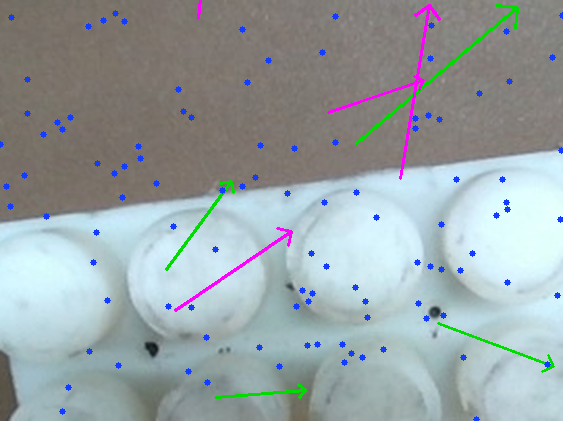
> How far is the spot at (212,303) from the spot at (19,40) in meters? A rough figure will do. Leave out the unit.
0.07
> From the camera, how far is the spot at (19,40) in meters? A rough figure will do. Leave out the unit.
0.18
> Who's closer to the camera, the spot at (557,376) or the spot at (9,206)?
spot at (557,376)
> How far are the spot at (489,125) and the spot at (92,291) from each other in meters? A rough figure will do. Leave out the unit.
0.09
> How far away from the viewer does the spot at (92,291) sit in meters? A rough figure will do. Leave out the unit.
0.16
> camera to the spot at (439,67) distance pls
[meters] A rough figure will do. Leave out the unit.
0.18
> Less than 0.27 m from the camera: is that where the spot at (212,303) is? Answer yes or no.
yes
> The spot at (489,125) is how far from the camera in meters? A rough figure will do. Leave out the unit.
0.17
